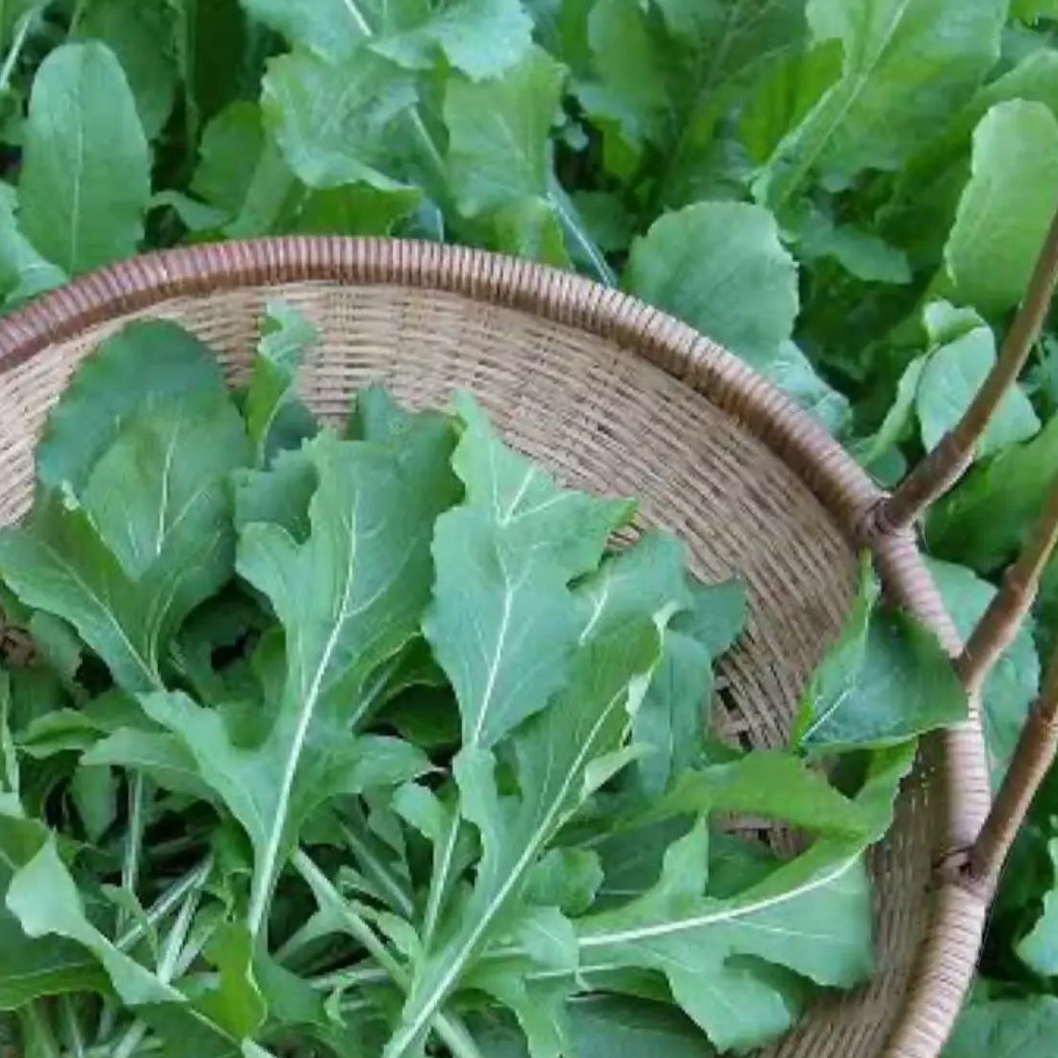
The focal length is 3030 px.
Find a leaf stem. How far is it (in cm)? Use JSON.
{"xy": [401, 981], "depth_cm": 76.8}
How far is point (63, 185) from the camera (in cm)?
90.0
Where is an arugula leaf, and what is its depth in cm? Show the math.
Location: (324, 647)
Edges: (246, 924), (390, 448)
Size in pixels = √((390 - 246)² + (924 - 448)²) = 497 px
True size ≈ 12.9 cm
Depth = focal length × true size / size in pixels = 3030 × 12.9 / 497 = 78.6 cm
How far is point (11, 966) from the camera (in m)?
0.760
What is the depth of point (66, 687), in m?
0.829
